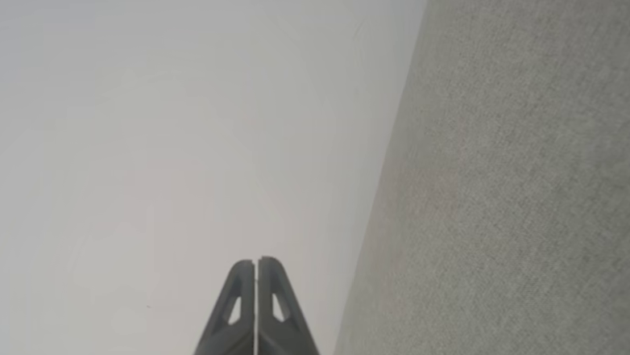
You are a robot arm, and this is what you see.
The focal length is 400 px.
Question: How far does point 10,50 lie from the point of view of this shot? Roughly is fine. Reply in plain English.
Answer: In this image, the depth of point 10,50 is roughly 40 cm.

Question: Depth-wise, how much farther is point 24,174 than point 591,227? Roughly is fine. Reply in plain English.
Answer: Subtracting the depth of point 591,227 from that of point 24,174 gives 28 cm.

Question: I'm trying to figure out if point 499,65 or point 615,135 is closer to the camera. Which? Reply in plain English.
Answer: Depth-wise, of point 499,65 and point 615,135, the nearer is point 615,135.

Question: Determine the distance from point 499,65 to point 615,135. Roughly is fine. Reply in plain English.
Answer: Point 499,65 and point 615,135 are 9 cm apart.

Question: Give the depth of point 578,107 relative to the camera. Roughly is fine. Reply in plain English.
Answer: Point 578,107 has a depth from the camera of 18 cm.

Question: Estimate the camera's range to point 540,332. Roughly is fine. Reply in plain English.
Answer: Point 540,332 is at a depth of 19 cm.

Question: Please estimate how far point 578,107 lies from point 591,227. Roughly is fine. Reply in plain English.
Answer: The straight-line distance between point 578,107 and point 591,227 is 5 cm.

